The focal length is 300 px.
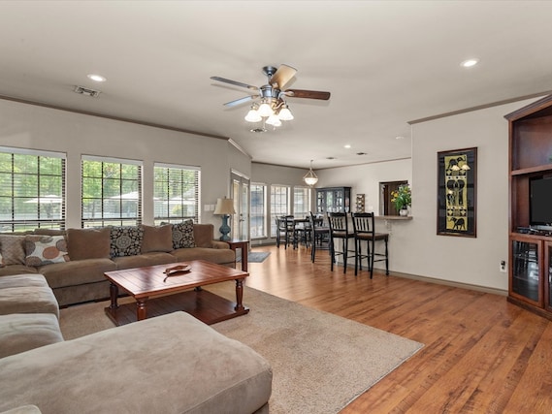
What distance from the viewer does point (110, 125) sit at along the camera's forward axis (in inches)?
190

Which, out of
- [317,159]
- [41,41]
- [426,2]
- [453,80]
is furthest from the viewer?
[317,159]

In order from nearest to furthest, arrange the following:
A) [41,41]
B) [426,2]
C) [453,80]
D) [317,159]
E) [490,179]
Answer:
[426,2] → [41,41] → [453,80] → [490,179] → [317,159]

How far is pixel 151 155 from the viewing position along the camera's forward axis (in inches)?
205

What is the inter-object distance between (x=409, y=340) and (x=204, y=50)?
10.3 feet

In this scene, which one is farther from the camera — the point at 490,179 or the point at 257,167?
the point at 257,167

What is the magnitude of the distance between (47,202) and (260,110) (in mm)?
3637

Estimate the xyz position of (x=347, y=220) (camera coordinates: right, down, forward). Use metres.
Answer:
(1.32, 0.25, 5.47)

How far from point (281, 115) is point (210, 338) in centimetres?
195

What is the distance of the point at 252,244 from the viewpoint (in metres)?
8.98

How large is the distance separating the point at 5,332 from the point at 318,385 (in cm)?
195

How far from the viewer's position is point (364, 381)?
200cm

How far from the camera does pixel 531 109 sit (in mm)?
3198

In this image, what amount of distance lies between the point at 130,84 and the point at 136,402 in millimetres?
3434

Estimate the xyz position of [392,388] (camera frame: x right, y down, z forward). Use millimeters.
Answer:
(763, 1188, 1937)

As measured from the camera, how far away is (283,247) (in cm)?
874

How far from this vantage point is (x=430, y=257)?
462 centimetres

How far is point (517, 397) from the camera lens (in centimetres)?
181

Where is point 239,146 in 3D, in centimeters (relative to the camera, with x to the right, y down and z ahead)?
(-84, -138, 692)

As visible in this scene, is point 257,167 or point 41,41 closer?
point 41,41

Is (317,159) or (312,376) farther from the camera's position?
(317,159)

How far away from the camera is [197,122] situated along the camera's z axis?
508 centimetres

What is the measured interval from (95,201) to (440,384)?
4993 millimetres
